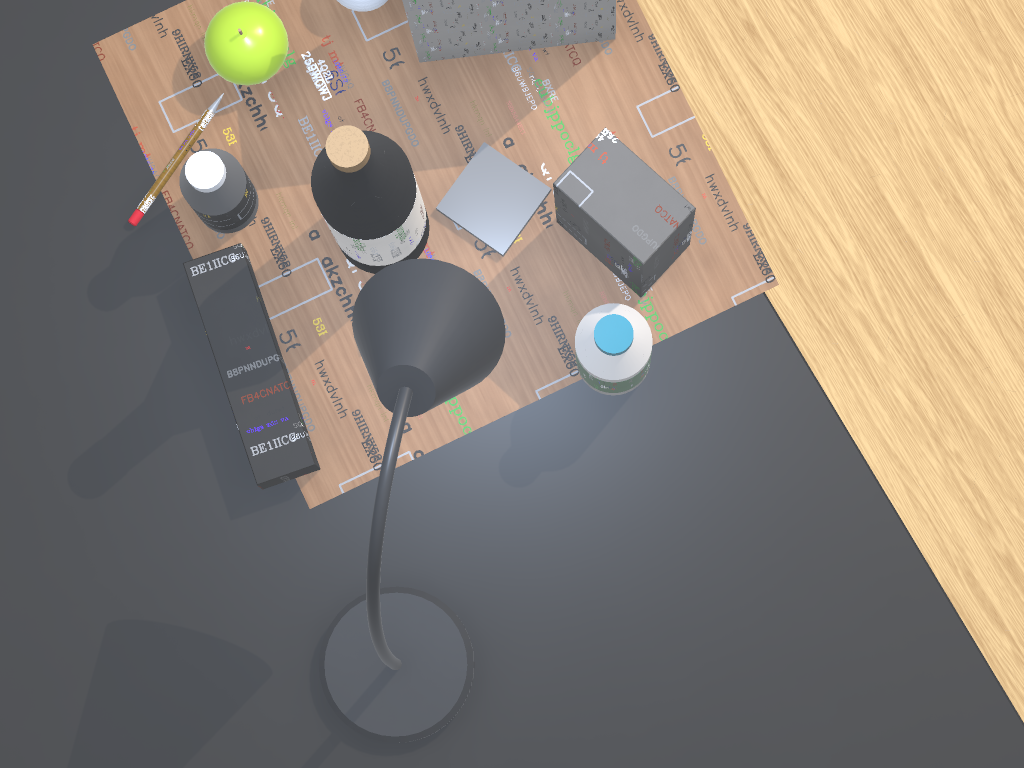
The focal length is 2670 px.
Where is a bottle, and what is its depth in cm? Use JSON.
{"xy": [613, 349], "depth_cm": 201.3}
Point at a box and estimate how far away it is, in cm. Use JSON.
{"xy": [623, 212], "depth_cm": 200.5}
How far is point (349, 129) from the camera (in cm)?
186.9
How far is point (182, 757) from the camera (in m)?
2.12
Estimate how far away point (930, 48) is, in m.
2.95
